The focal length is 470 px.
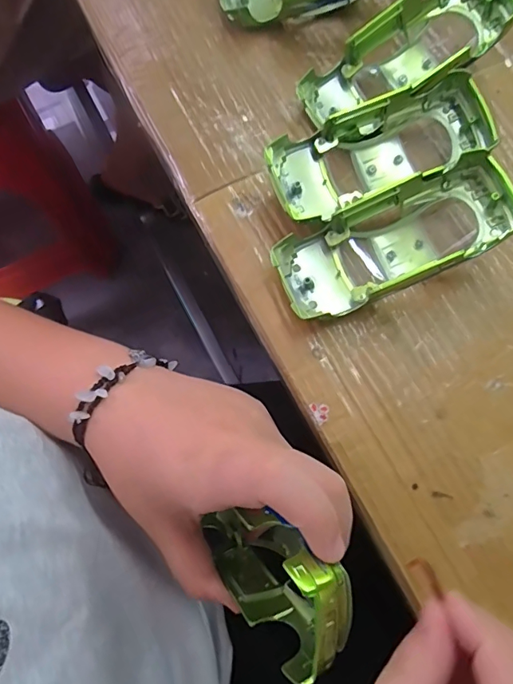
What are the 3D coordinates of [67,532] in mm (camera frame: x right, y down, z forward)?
(-95, 96, 232)

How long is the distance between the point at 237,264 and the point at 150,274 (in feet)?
2.741

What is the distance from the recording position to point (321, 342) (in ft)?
0.881

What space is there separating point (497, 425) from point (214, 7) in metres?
0.334

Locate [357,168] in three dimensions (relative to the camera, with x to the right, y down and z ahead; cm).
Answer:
(6.4, -10.9, 29.7)

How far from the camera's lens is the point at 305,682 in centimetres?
17.1

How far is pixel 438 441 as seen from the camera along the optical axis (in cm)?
25.1

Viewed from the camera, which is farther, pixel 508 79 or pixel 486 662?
pixel 508 79

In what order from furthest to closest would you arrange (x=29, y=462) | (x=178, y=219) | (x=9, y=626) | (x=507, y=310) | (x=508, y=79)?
(x=178, y=219) > (x=508, y=79) > (x=507, y=310) > (x=29, y=462) > (x=9, y=626)

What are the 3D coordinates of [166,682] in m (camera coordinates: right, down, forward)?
(-0.053, 0.200, 0.268)

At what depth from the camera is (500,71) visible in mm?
323

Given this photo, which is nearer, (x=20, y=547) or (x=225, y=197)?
(x=20, y=547)

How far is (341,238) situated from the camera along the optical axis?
276mm

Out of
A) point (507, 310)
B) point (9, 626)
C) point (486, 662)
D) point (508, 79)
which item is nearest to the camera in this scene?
point (486, 662)

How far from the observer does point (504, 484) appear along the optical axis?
0.250 meters

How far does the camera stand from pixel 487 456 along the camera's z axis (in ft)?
0.829

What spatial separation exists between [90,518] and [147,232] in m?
0.855

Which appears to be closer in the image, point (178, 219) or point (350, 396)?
point (350, 396)

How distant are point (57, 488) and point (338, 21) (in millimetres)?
352

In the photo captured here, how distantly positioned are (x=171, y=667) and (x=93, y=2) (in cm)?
44.7

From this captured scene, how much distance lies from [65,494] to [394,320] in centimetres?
20.5

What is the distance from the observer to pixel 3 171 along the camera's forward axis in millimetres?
798

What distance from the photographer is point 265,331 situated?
10.76 inches
